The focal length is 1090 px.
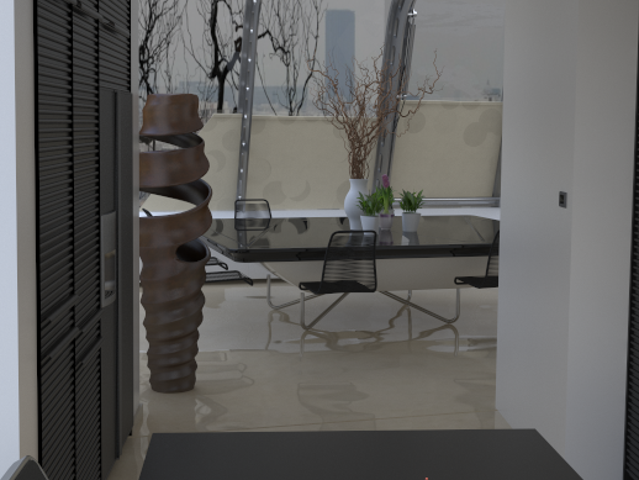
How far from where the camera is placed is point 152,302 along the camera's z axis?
261 inches

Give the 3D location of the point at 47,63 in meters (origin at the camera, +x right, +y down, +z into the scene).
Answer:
(-0.89, -0.58, 3.58)

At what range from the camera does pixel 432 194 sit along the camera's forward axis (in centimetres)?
1228

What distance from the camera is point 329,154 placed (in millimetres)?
11745

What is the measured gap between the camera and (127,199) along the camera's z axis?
5511 mm

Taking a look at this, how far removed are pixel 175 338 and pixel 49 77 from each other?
3.24 m

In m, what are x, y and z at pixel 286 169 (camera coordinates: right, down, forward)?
(-0.35, -0.75, 11.67)

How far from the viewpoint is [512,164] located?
6033 mm

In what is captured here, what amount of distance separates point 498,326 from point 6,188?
3790 mm

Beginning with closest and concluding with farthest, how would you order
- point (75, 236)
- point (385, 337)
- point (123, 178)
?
point (75, 236) → point (123, 178) → point (385, 337)

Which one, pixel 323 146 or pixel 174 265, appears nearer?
pixel 174 265

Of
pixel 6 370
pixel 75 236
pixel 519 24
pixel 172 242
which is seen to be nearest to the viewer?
pixel 6 370

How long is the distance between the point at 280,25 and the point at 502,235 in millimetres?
5481

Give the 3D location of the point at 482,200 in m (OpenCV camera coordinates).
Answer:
(1.86, -0.45, 12.38)

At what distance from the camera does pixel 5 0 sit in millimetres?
3145

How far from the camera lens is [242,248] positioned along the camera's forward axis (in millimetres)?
7835

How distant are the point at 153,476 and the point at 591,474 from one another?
3017 millimetres

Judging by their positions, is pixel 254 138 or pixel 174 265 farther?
pixel 254 138

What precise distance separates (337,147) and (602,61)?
7034mm

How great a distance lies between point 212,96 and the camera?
36.8 ft

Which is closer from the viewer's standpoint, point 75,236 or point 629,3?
point 75,236

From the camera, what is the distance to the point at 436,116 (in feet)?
39.1

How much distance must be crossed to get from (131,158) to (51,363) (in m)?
2.06
